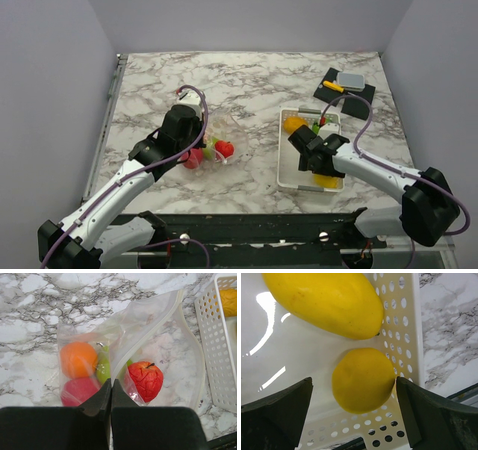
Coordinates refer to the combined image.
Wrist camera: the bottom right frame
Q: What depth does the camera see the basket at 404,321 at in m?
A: 0.126 m
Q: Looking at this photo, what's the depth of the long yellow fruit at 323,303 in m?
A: 0.117 m
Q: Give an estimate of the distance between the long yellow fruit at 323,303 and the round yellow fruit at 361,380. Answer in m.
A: 0.076 m
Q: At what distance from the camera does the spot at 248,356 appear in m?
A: 0.161 m
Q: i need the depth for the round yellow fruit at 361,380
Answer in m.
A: 0.141 m
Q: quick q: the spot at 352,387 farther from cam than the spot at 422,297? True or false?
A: false
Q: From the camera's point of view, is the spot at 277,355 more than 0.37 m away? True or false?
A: false
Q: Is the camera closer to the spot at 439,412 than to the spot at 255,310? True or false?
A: true
